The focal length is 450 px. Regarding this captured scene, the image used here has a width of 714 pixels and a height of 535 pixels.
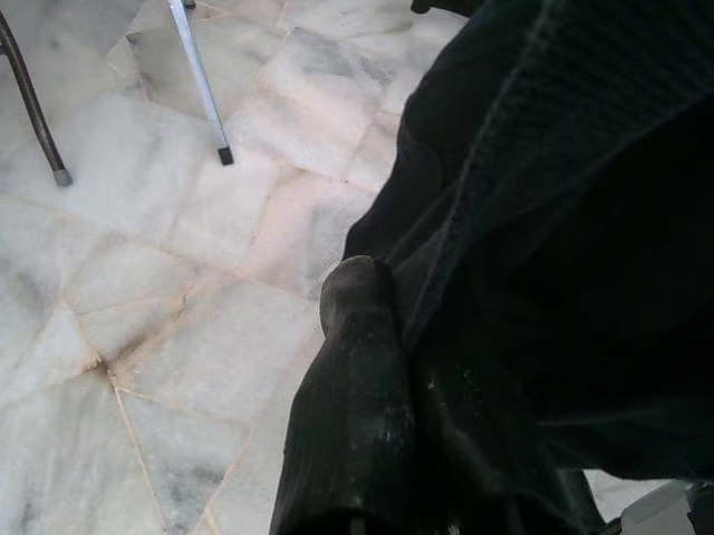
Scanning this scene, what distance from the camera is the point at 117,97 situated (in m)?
0.866

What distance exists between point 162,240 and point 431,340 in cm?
78.9

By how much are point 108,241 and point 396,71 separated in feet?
2.173

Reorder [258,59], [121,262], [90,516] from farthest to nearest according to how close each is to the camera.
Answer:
[258,59] → [121,262] → [90,516]

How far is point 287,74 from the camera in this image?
0.929 metres

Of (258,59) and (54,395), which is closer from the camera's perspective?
(54,395)

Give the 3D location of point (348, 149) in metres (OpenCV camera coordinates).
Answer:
(-0.015, -0.232, 0.871)

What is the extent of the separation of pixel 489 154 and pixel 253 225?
748mm

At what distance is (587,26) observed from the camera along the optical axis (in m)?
0.063

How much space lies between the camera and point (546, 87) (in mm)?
69

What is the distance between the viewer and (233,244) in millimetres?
780

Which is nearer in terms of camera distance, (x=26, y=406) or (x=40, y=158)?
(x=26, y=406)

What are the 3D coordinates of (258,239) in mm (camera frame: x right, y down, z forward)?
(-172, -53, 789)

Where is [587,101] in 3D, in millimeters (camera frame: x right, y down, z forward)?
(38, -28, 73)

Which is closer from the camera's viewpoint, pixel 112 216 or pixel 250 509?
pixel 250 509

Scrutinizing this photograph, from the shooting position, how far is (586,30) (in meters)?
0.063

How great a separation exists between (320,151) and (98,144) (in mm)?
411

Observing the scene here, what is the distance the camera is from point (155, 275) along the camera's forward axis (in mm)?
747

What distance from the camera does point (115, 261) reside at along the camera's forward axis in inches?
29.51

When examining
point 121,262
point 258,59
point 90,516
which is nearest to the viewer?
point 90,516

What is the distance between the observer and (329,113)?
0.898 metres

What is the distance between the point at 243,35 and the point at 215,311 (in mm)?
623

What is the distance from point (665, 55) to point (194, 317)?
2.421ft
